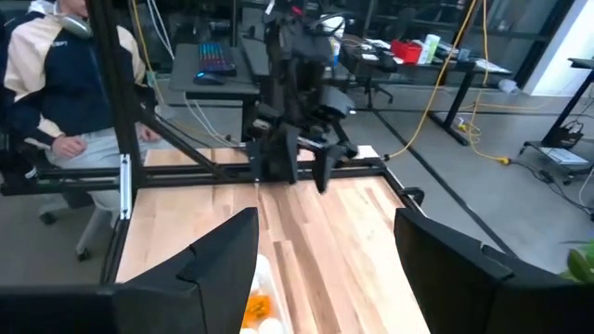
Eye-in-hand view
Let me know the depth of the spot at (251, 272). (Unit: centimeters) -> Around 9.5 cm
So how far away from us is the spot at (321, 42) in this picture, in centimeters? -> Around 46.0 cm
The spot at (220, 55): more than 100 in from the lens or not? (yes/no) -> No
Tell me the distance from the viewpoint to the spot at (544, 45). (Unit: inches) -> Around 188.5 in
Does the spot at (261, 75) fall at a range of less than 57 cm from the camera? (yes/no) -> No
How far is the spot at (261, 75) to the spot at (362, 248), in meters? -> Around 0.803 m
